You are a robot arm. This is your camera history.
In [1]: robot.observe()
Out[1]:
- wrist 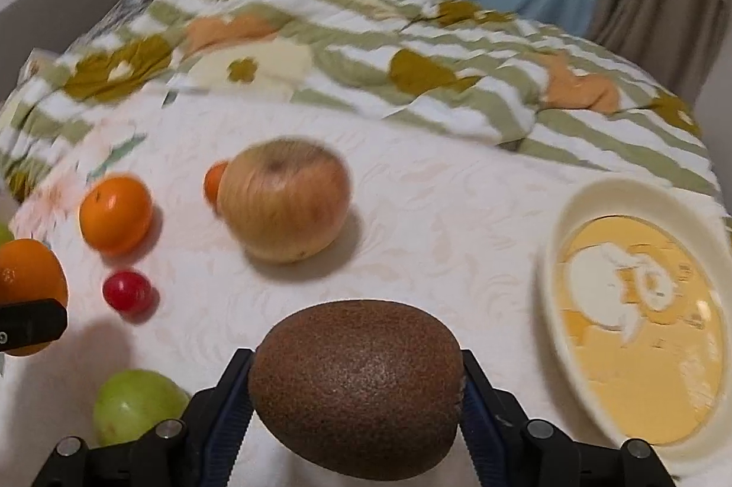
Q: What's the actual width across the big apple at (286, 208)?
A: 68mm.
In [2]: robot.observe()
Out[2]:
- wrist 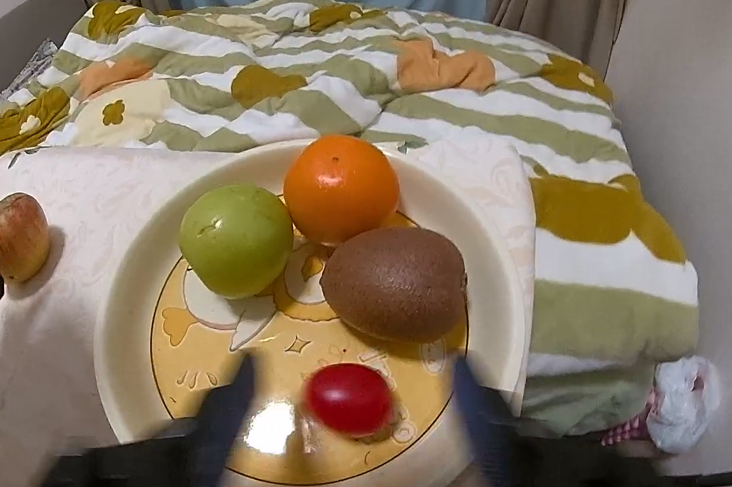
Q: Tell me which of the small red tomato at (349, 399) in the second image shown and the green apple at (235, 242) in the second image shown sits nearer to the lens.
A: The small red tomato.
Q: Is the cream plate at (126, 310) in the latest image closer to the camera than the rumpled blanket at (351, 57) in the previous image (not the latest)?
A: Yep.
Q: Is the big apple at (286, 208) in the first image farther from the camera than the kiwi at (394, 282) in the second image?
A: Yep.
